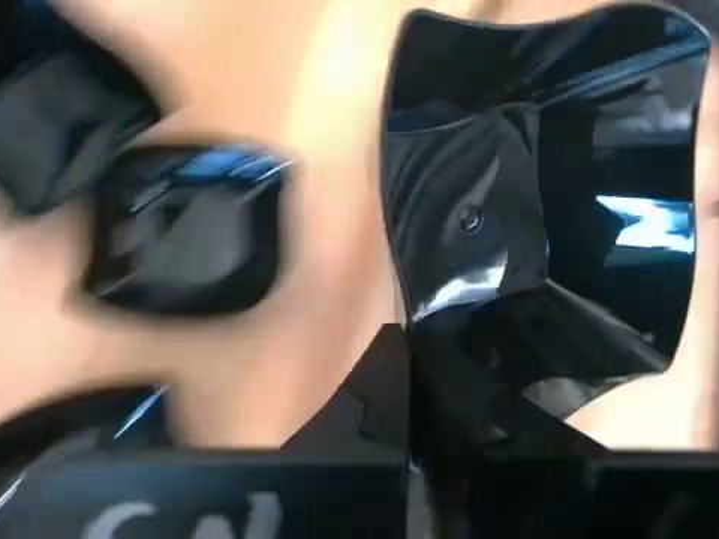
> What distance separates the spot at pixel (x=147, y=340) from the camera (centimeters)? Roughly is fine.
22
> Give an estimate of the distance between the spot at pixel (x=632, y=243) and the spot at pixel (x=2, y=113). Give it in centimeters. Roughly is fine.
24
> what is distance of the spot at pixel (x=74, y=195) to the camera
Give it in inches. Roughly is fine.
8
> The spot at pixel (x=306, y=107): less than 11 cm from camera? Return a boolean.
false
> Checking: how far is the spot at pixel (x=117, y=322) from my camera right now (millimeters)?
212
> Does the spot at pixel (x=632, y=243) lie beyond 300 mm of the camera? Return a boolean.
false
